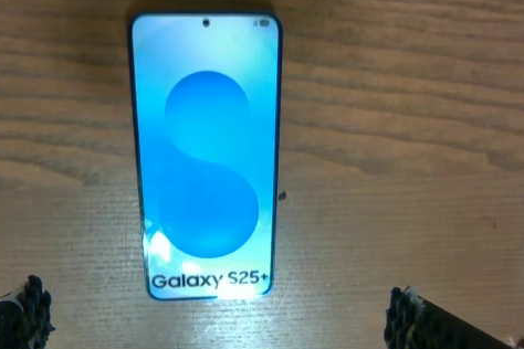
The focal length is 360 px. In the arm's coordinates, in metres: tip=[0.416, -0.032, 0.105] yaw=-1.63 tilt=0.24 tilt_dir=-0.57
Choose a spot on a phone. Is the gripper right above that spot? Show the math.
Phone: at (203, 53)
Going straight down, the gripper lands at: (195, 200)
Offset right in the picture ≈ 0.005 m
Offset up in the picture ≈ 0.075 m
Picture right, in the arm's axes = (cos(yaw), sin(yaw)) = (cos(-1.63), sin(-1.63)) = (-0.059, -0.998)
Picture up, in the arm's axes = (-sin(yaw), cos(yaw)) = (0.998, -0.059)
Move = offset right × picture right + offset up × picture up = 0.005 × (-0.059, -0.998) + 0.075 × (0.998, -0.059) = (0.075, -0.009) m
Goal = tip + move = (0.416, -0.032) + (0.075, -0.009) = (0.491, -0.041) m
Length of the move = √(0.075² + (-0.009)²) = 0.076 m
Lined up (within 0.02 m)? 0.076 ≥ 0.02, so no
